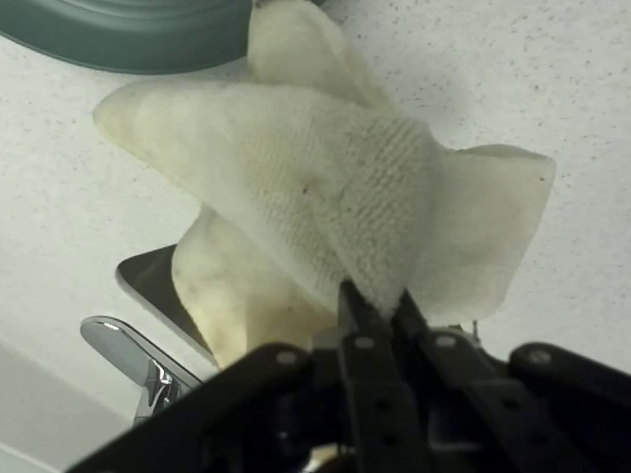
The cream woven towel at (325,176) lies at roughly 167 mm from the camera.
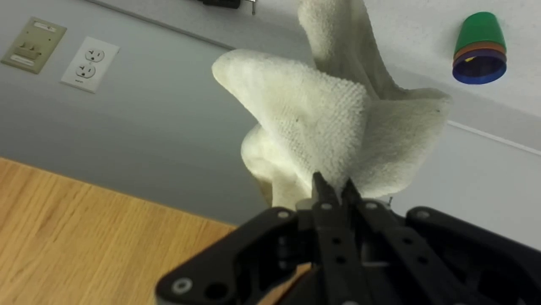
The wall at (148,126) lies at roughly 604 mm from the camera.
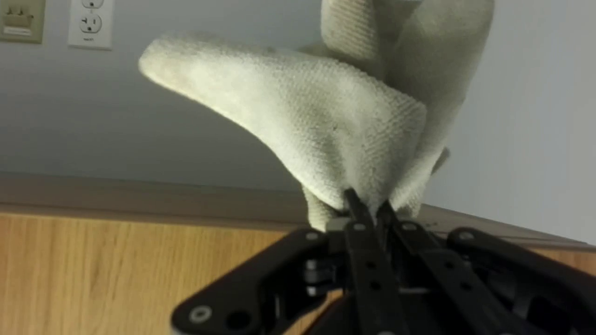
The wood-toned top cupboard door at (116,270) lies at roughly 181 mm from the camera.
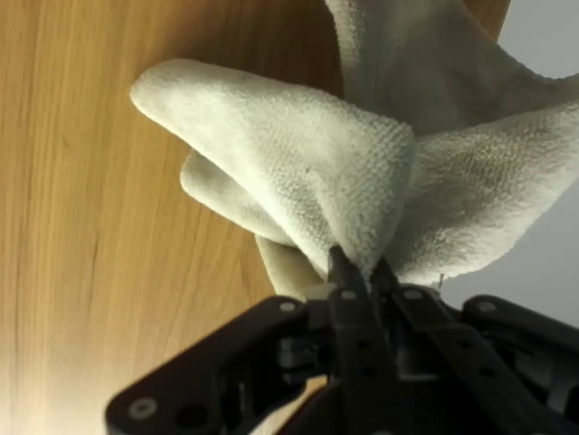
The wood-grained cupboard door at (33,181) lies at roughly 244 mm from the camera.
